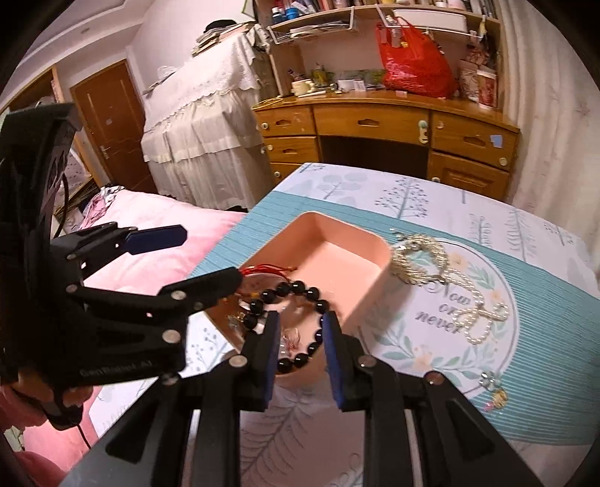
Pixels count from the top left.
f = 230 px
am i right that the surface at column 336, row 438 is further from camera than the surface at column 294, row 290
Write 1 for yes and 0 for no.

0

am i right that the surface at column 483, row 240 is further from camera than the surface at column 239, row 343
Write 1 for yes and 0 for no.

1

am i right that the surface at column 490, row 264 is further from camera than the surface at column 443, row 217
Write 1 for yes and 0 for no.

0

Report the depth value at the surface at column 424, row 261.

From the viewpoint of this photo, the surface at column 424, row 261 is 25.0 cm away.

